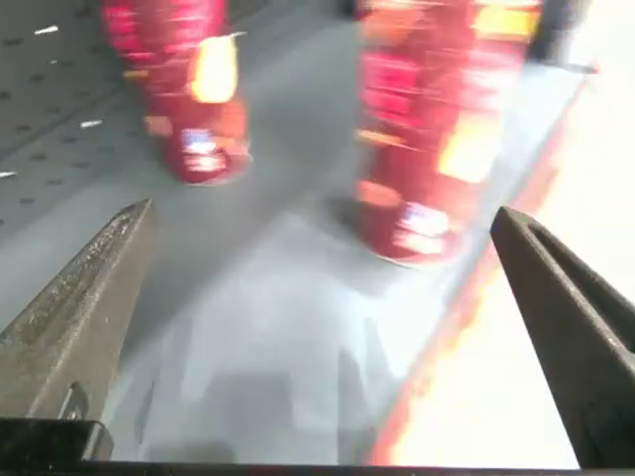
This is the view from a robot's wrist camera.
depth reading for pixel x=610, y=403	8.1 cm
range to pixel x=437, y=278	28.5 cm
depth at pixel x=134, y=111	35.3 cm
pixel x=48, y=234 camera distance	30.3 cm
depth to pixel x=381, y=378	24.1 cm
